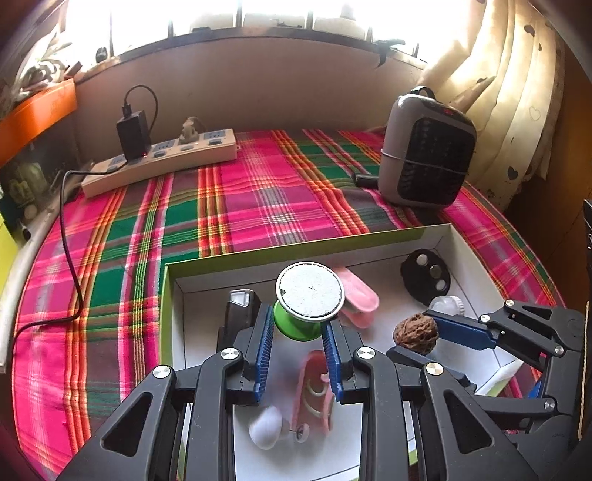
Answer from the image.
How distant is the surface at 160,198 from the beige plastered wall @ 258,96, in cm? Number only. 29.4
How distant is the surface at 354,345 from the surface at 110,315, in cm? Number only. 17.8
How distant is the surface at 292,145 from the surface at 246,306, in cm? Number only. 30.4
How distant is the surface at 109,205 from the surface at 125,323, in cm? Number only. 18.8
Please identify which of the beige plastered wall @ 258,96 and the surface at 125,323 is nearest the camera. surface at 125,323
